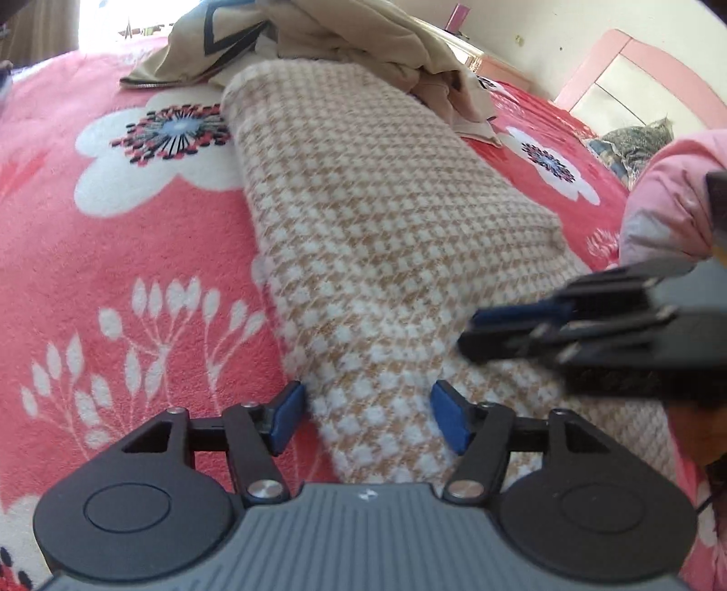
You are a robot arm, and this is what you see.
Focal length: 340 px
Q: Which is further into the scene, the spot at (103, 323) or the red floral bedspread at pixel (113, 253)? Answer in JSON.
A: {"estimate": "red floral bedspread at pixel (113, 253)"}
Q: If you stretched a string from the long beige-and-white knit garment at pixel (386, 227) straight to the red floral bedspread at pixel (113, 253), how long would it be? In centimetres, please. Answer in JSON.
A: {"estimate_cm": 17.4}
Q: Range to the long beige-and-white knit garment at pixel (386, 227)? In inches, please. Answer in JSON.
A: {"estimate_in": 7.6}
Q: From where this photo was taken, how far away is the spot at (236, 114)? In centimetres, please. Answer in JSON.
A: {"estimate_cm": 22.6}
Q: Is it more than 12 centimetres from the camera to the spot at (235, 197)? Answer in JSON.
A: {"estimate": true}
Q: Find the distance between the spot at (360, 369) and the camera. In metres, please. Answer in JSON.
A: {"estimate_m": 0.145}
